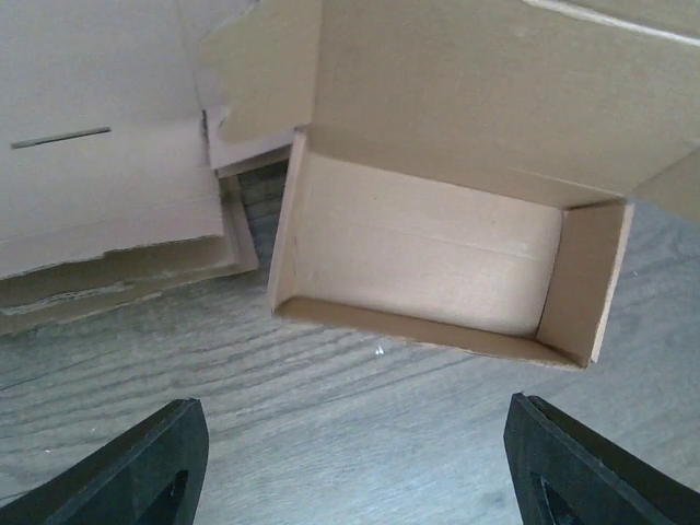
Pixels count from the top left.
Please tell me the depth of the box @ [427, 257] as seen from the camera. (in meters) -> Approx. 0.276m
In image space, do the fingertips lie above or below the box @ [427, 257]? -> Below
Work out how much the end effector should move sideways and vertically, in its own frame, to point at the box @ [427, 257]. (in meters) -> Right 0.046m, down 0.040m
